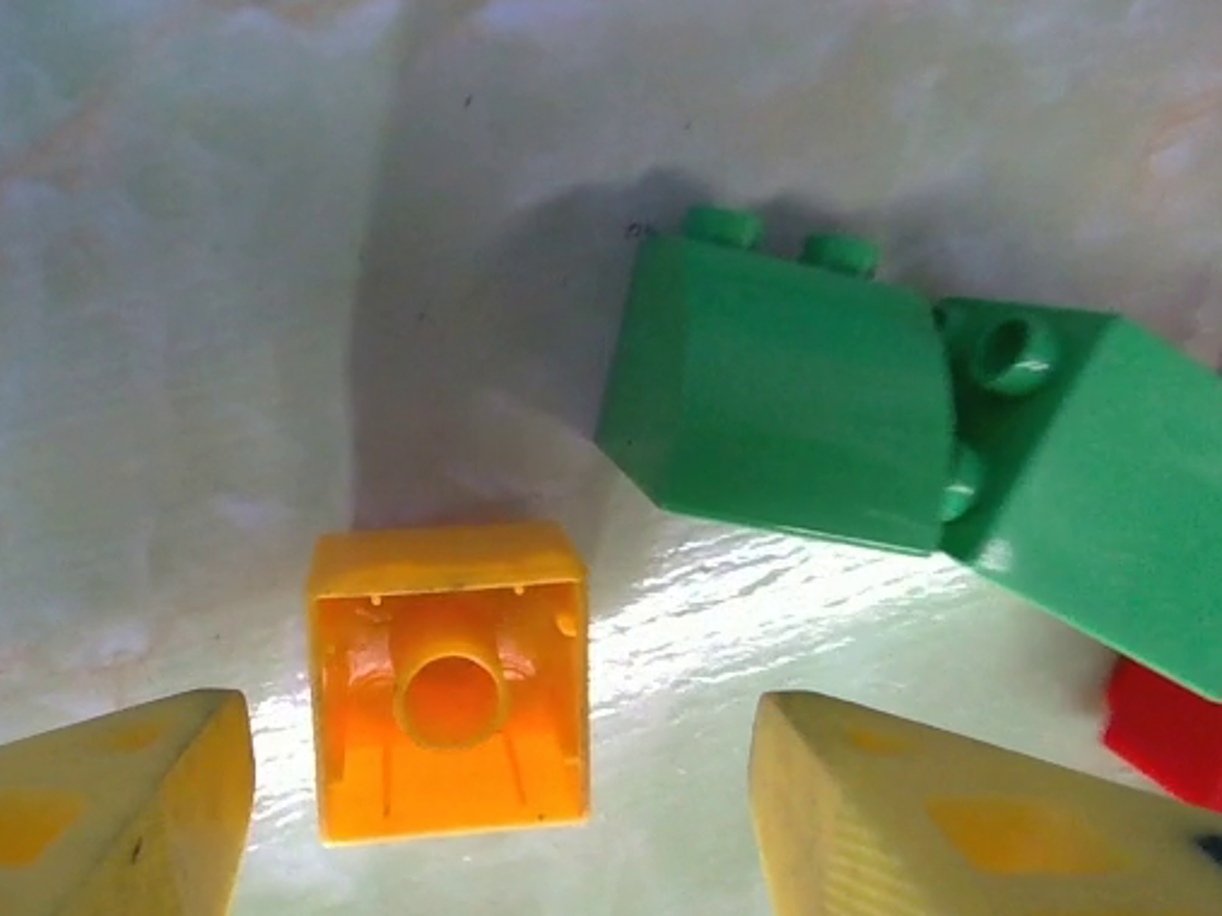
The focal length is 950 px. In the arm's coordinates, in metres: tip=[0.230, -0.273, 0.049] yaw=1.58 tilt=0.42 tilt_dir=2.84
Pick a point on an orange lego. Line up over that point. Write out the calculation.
Orange lego: pixel (449, 630)
Going straight down, the gripper lands at: (482, 622)
Offset right in the image: about -0.004 m
Offset up in the image: about -0.001 m
Image right, in the arm's axes = (cos(yaw), sin(yaw)) = (cos(1.58), sin(1.58)) = (-0.009, 1.000)
Image up, in the arm's axes = (-sin(yaw), cos(yaw)) = (-1.000, -0.009)
Move = offset right * image right + offset up * image up = -0.004 * (-0.009, 1.000) + (-0.001) * (-1.000, -0.009) = (0.001, -0.004) m
Target = tip + move = (0.230, -0.273) + (0.001, -0.004) = (0.231, -0.277) m
Length of the move = sqrt(0.001^2 + (-0.004)^2) = 0.004 m
Lined up to begin with (within 0.02 m)? 0.004 < 0.02, so yes
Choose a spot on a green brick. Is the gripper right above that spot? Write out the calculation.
Green brick: pixel (1112, 514)
Going straight down, the gripper lands at: (482, 622)
Offset right in the image: about 0.067 m
Offset up in the image: about 0.015 m
Image right, in the arm's axes = (cos(yaw), sin(yaw)) = (cos(1.58), sin(1.58)) = (-0.009, 1.000)
Image up, in the arm's axes = (-sin(yaw), cos(yaw)) = (-1.000, -0.009)
Move = offset right * image right + offset up * image up = 0.067 * (-0.009, 1.000) + 0.015 * (-1.000, -0.009) = (-0.016, 0.067) m
Target = tip + move = (0.230, -0.273) + (-0.016, 0.067) = (0.214, -0.206) m
Length of the move = sqrt((-0.016)^2 + 0.067^2) = 0.069 m
Lined up (within 0.02 m)? 0.069 >= 0.02, so no
